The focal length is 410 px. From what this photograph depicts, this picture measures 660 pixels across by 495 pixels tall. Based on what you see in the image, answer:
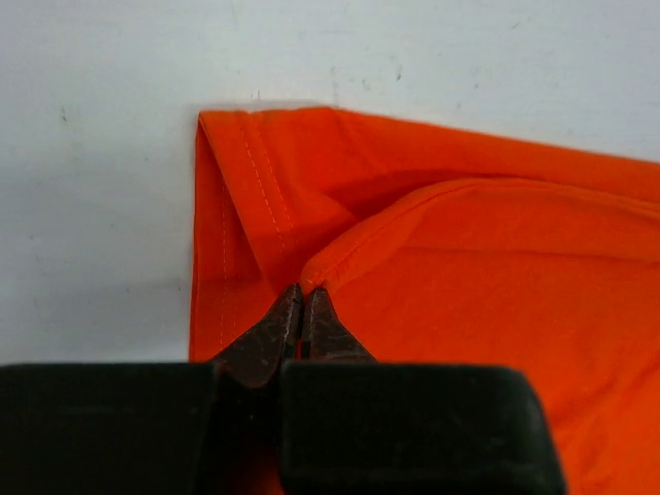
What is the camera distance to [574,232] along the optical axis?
0.755 ft

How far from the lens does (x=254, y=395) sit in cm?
4.7

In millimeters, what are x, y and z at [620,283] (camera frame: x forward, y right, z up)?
(250, 186, -20)

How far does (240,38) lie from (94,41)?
0.056m

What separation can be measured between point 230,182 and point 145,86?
0.162 ft

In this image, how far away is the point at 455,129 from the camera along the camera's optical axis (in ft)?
0.661

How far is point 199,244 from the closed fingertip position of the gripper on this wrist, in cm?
5.7

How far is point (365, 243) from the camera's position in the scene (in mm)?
186

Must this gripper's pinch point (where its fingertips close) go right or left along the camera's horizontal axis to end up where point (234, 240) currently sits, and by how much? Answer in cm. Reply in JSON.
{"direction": "left", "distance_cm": 3.3}

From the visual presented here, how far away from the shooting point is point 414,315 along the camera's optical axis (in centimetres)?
21.5

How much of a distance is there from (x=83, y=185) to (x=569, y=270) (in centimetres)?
25.6

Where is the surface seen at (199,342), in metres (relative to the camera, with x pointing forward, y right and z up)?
(0.181, -0.055, -0.041)

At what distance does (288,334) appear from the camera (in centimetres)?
9.8

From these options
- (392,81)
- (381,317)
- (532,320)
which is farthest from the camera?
(532,320)

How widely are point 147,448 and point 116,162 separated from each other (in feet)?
0.513

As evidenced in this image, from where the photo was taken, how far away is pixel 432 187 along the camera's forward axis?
0.656 feet

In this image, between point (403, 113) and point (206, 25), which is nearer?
point (206, 25)

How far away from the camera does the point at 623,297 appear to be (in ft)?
0.828

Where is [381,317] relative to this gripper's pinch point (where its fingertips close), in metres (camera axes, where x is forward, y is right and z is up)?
(0.061, 0.036, -0.017)

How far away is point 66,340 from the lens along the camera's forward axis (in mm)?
167

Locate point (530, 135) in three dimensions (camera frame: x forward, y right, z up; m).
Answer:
(0.218, 0.113, 0.063)

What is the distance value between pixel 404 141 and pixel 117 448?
0.185 meters

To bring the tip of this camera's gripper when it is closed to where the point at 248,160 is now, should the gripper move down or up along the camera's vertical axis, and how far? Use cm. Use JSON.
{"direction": "up", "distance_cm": 5.5}

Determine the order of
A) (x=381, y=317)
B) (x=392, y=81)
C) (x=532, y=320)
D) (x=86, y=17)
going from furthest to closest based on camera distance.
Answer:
(x=532, y=320) > (x=381, y=317) > (x=392, y=81) > (x=86, y=17)

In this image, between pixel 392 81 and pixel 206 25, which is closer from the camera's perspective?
pixel 206 25

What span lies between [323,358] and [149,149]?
0.410 feet

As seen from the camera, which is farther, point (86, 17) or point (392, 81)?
point (392, 81)
